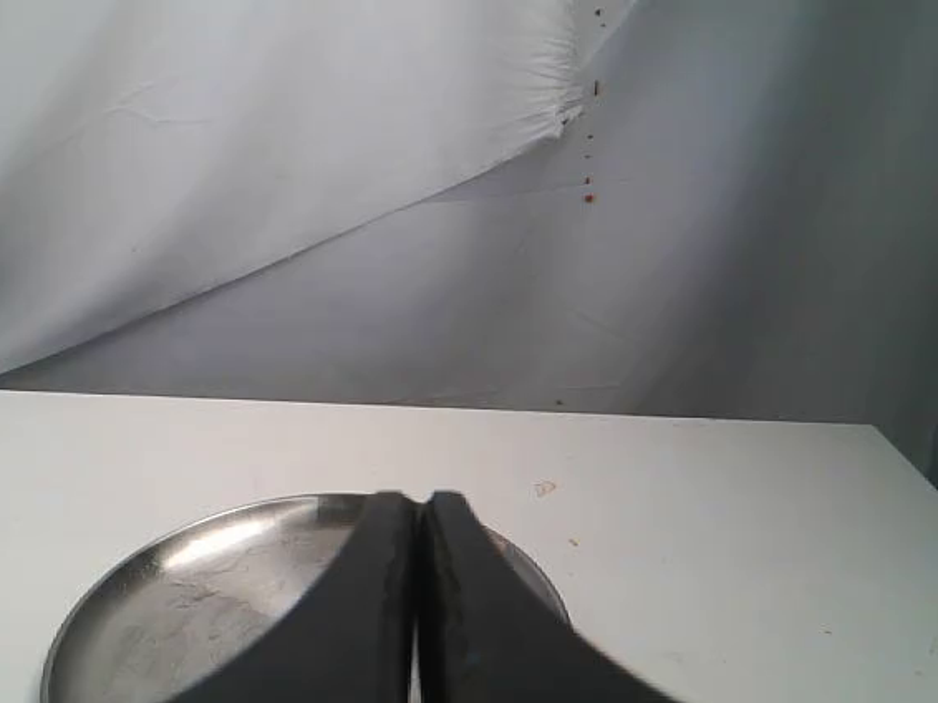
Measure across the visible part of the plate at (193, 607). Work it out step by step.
Physical size ≈ 22.1 cm
Edge pixels: (41, 699), (350, 494)
Apparent size = √((350 - 41)² + (699 - 494)²) = 371 px
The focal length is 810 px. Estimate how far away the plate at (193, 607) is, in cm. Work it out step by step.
Distance from the camera = focal length · physical size / apparent size = 810 · 22.1 / 371 = 48.3 cm
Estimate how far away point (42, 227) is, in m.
0.90
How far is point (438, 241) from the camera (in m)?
0.88
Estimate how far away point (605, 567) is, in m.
0.51
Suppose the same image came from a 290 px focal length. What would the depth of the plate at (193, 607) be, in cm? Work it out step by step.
Distance from the camera = focal length · physical size / apparent size = 290 · 22.1 / 371 = 17.3 cm
